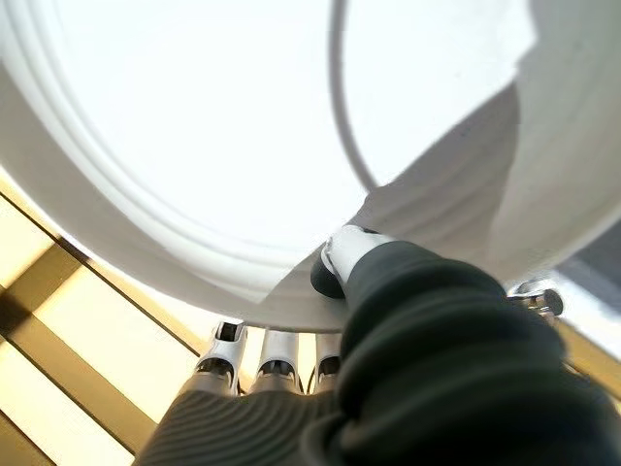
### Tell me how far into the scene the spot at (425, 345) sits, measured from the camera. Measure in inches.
1.8

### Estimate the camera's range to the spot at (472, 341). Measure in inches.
1.8

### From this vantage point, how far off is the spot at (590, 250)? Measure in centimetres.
45.3

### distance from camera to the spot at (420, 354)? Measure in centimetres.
4.6

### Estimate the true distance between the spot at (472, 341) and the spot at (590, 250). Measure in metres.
0.578

